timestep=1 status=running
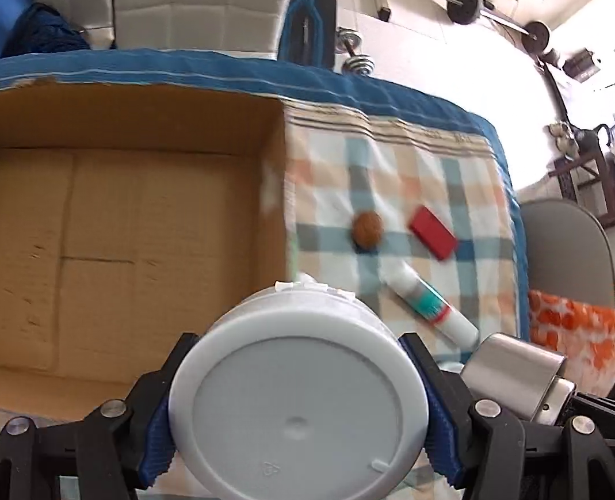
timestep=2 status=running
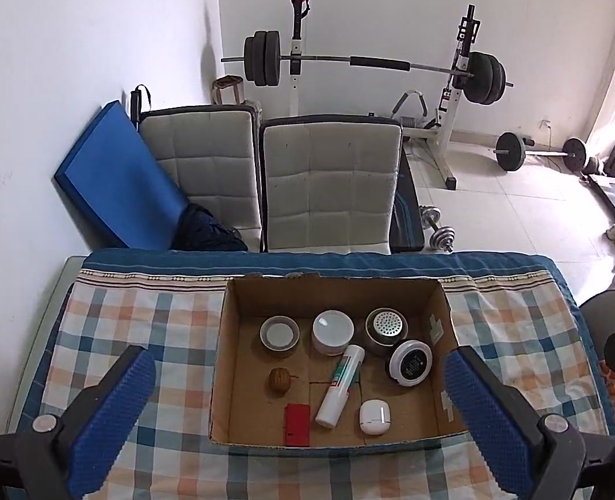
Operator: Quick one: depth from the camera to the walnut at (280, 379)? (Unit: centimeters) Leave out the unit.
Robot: 45.6
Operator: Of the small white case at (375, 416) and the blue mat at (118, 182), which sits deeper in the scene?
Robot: blue mat
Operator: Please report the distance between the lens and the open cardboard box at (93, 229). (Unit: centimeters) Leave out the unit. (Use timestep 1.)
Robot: 26.7
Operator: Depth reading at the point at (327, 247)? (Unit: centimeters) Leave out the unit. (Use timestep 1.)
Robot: 32.7
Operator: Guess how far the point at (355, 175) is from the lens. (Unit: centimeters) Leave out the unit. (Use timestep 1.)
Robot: 34.9
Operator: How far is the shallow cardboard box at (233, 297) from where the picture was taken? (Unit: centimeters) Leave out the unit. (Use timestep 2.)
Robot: 49.3
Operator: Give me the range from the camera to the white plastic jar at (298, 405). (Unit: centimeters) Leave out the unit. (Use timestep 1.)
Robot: 8.4
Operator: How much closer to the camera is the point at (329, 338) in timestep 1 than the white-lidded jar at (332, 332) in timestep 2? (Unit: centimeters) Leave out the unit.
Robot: 42.0
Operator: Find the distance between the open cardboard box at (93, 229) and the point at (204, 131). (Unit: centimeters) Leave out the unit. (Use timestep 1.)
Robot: 13.0
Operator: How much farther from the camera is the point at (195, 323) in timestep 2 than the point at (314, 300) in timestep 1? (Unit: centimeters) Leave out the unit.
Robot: 44.6
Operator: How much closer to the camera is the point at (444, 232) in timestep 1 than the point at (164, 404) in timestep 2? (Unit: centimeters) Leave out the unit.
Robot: 7.7
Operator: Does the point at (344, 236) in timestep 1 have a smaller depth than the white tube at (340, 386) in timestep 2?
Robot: yes
